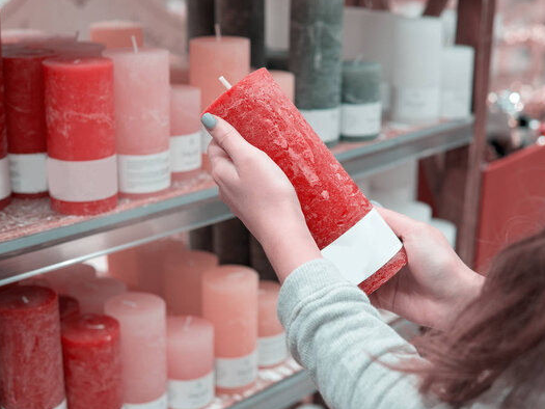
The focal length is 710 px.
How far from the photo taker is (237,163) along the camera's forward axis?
73 centimetres

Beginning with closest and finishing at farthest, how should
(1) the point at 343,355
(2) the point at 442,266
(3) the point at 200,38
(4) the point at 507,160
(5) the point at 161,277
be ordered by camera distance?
(1) the point at 343,355 → (2) the point at 442,266 → (3) the point at 200,38 → (5) the point at 161,277 → (4) the point at 507,160

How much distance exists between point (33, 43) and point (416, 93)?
2.27 ft

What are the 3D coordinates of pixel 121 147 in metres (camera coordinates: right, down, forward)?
(-0.20, -0.08, 0.95)

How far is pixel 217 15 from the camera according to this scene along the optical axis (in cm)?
123

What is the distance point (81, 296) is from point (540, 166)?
1.11m

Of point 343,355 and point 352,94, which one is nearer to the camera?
point 343,355

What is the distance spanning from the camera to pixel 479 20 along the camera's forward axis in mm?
1473

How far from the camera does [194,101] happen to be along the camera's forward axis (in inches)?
40.3

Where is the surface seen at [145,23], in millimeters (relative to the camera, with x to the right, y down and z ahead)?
(-283, -405, 1592)

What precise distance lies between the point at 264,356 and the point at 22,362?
18.1 inches

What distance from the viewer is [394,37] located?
134 cm

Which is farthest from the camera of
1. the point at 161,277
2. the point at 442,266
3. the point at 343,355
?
the point at 161,277

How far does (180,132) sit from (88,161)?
173 mm

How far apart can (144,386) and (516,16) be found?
2.23m

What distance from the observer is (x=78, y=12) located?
4.77ft

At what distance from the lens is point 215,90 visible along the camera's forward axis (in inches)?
41.5

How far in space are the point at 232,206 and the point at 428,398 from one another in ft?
0.93

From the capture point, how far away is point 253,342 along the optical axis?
1.19 metres

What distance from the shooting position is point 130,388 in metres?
1.04

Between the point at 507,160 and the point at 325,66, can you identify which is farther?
the point at 507,160

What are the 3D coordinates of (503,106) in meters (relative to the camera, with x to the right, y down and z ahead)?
(0.62, -0.26, 1.89)

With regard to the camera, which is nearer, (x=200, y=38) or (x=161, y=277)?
(x=200, y=38)
